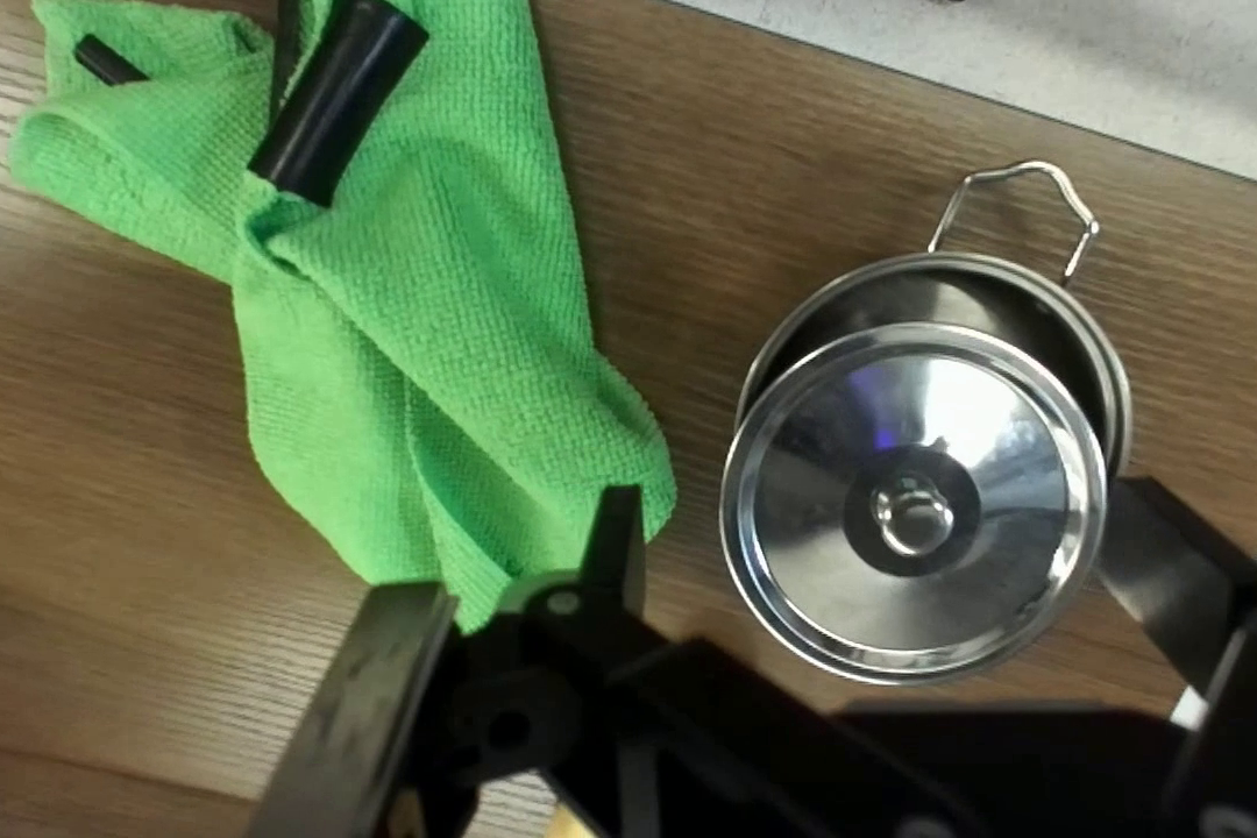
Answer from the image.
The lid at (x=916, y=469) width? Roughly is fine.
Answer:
10 centimetres
